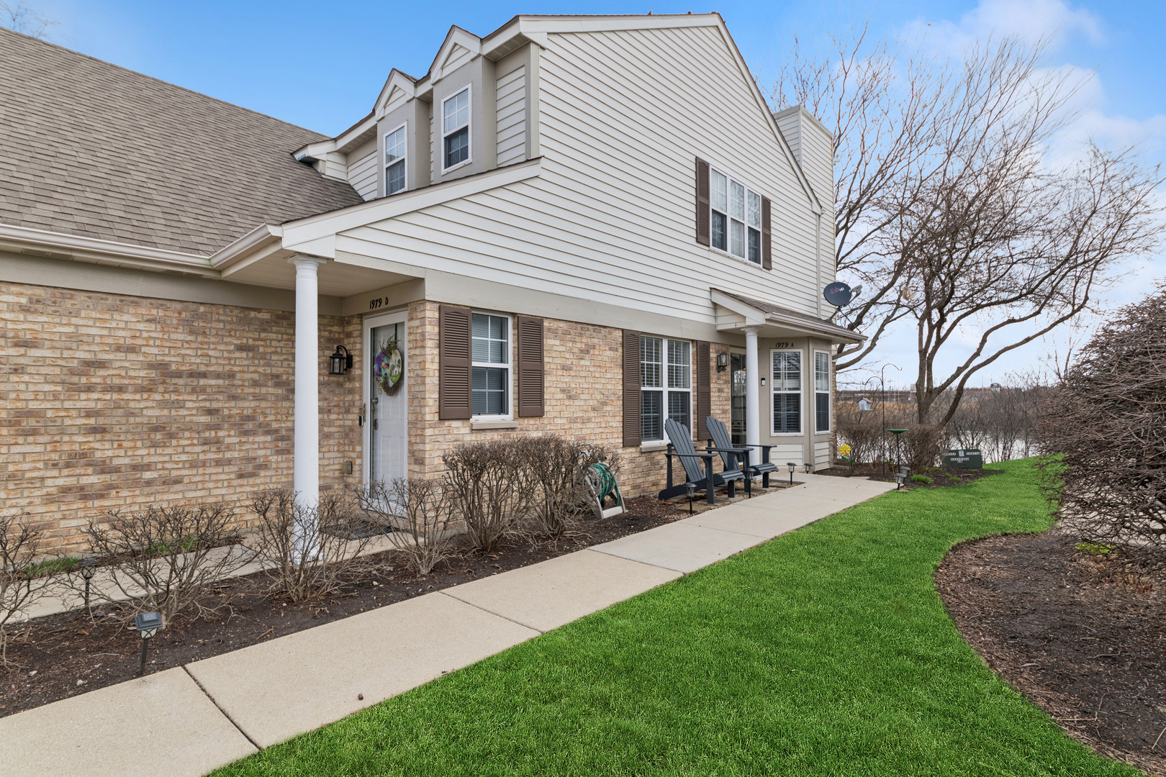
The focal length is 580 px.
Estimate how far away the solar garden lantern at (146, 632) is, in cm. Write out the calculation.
Edges: (137, 614), (142, 675)
Real span ≈ 29.4 cm
Apparent span = √((142 − 137)² + (675 − 614)²) = 61 px
Depth = focal length × real span / apparent span = 580 × 29.4 / 61 = 279.5 cm
